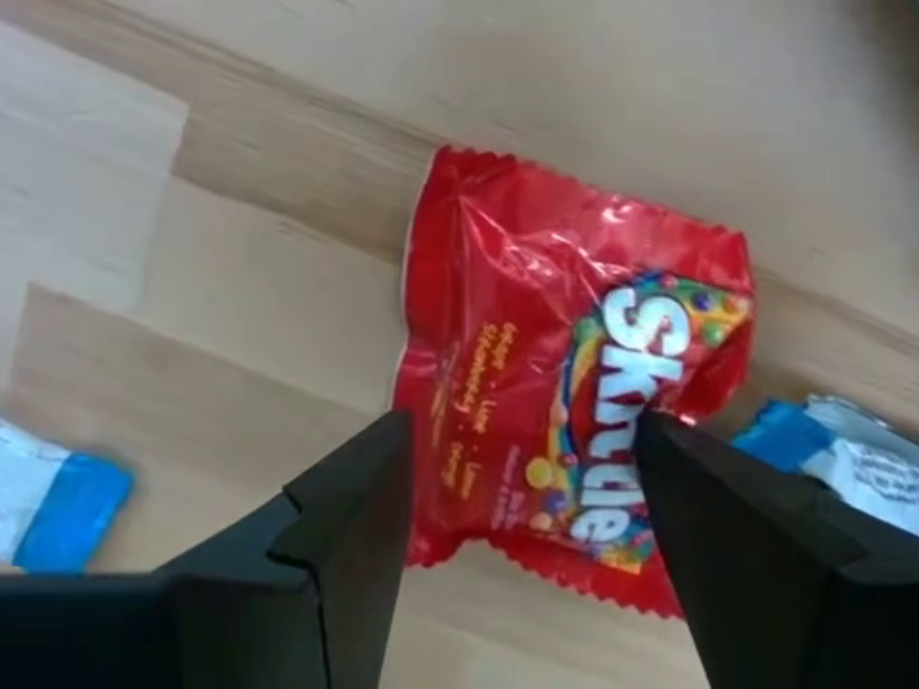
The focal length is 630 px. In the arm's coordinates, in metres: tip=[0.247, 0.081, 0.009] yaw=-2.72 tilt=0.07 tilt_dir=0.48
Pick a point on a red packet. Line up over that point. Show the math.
Red packet: pixel (579, 289)
Spot straight below the gripper: (545, 446)
Gap right in the image ≈ 0.005 m
Gap up in the image ≈ 0.028 m
Image right, in the arm's axes = (cos(yaw), sin(yaw)) = (cos(-2.72), sin(-2.72)) = (-0.912, -0.409)
Image up, in the arm's axes = (-sin(yaw), cos(yaw)) = (0.409, -0.912)
Move = gap right · image right + gap up · image up = 0.005 · (-0.912, -0.409) + 0.028 · (0.409, -0.912) = (0.007, -0.028) m
Goal = tip + move = (0.247, 0.081) + (0.007, -0.028) = (0.254, 0.053) m
Distance to move = √(0.007² + (-0.028)²) = 0.029 m
Lined up before the move (within 0.02 m)? 0.029 ≥ 0.02, so no
